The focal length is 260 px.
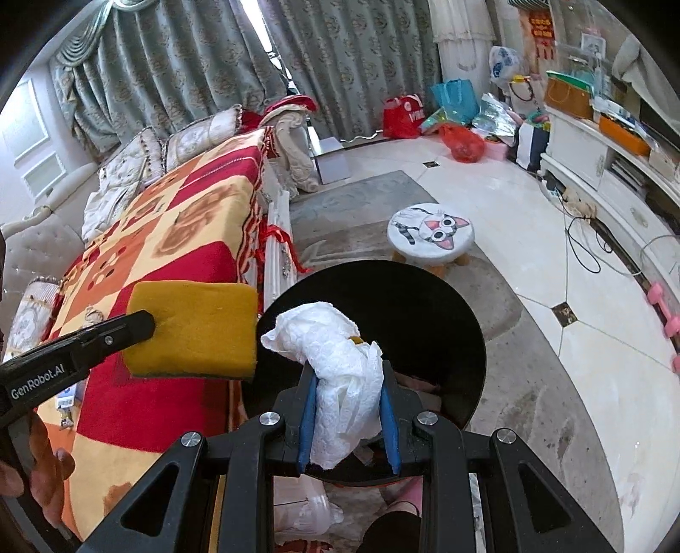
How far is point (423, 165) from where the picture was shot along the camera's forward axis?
1.34 metres

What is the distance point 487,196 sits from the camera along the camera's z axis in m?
1.05

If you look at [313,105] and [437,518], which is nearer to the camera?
[437,518]

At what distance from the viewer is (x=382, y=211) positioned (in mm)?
1102

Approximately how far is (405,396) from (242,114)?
71.96 inches

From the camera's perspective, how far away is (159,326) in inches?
5.50

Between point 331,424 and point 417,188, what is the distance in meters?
1.30

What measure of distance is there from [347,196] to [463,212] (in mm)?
572

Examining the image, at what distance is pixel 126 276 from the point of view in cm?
36.5

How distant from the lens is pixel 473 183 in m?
1.14

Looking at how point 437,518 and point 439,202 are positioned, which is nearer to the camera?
point 437,518

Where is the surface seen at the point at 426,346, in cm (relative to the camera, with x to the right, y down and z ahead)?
(9.7, 5.1, 29.1)

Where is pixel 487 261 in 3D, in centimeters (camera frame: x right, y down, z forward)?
(51.2, -14.5, 81.6)

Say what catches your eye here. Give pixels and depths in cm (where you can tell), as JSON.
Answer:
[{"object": "small round stool", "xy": [429, 232], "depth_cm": 71.2}, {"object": "floor", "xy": [604, 332]}, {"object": "sofa", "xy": [38, 243]}]

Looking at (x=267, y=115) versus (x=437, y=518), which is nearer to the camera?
(x=437, y=518)

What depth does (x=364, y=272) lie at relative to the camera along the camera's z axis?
0.853 feet

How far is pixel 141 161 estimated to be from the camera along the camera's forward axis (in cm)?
129.2

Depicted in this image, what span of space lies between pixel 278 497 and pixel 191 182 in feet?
2.55
